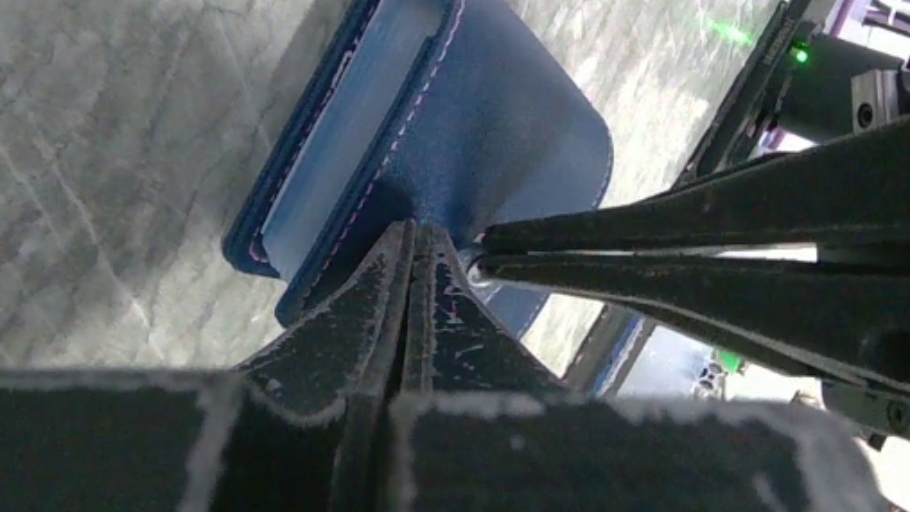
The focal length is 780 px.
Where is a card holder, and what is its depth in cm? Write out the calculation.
Location: (447, 133)
Edges: (261, 274), (537, 39)
Size in the image = sqrt((537 - 261)**2 + (274 - 39)**2) = 362 px
Real size ~ 7.3 cm
Depth = focal length * real size / size in the image = 780 * 7.3 / 362 = 15.7 cm
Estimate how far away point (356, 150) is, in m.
0.143
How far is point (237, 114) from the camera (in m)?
0.135
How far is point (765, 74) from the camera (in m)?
0.438
